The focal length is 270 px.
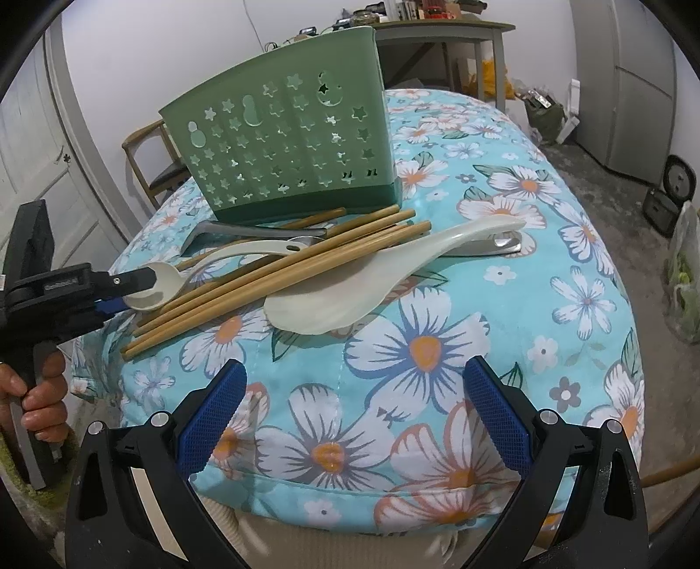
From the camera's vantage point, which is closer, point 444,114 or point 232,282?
point 232,282

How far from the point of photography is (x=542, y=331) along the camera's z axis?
112 mm

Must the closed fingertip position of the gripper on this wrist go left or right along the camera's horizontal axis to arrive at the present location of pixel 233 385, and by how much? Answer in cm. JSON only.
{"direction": "left", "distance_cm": 5.1}

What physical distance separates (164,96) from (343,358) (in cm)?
178.8

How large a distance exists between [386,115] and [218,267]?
0.171 meters

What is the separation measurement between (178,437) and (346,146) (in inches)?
7.46

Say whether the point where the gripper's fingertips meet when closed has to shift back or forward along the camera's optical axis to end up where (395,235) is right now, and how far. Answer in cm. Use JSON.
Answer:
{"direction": "forward", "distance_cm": 3.9}

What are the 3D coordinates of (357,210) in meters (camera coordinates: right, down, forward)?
(0.000, -0.062, 0.210)

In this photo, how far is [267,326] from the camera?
149 millimetres

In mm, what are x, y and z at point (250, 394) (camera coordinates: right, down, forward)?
(-56, 55, 125)

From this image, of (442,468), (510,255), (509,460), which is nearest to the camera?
(509,460)

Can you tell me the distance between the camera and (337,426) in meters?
0.110

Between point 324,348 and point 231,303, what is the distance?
71 mm

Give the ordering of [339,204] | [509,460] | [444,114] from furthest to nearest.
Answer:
[444,114], [339,204], [509,460]

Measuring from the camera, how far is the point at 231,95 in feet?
0.463

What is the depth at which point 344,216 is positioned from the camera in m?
0.209

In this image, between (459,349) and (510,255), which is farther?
(510,255)

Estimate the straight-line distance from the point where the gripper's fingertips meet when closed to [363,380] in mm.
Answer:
12

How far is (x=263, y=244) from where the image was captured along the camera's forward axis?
0.593ft

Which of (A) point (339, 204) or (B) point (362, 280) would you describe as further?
(A) point (339, 204)

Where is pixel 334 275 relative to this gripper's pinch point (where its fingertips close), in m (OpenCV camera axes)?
(-0.016, -0.045, 0.036)

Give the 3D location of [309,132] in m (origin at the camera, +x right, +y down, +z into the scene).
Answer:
(-0.034, -0.109, 0.165)

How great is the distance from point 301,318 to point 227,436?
79 millimetres

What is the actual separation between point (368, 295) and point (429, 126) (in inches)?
10.94

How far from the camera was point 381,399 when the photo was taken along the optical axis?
0.370 feet

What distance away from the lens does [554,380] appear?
9.7 centimetres

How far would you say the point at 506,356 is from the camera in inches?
4.36
